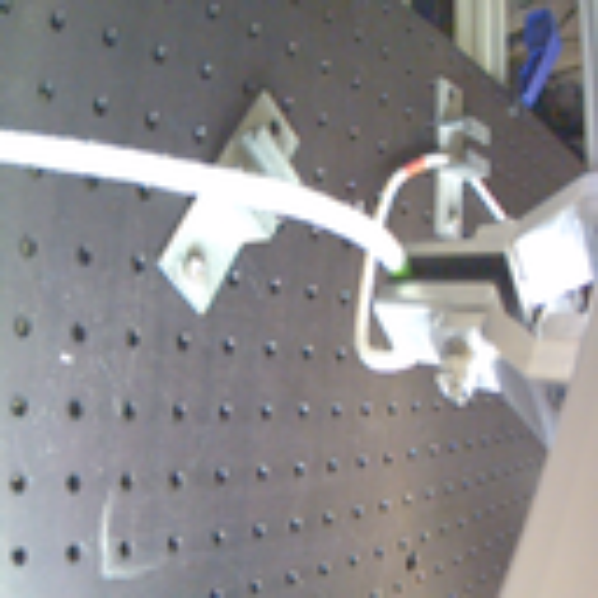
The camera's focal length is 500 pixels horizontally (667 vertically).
Query: Depth of the point at (226, 263) from the viewer in m? Roughly is fine.
Result: 0.24 m
Query: Give the depth of the point at (399, 427) relative to the camera. (Unit: m) Roughly is fine.
Result: 0.32 m
Query: Is the point at (446, 91) in front of the point at (128, 193), as seen from the camera?
Result: nope
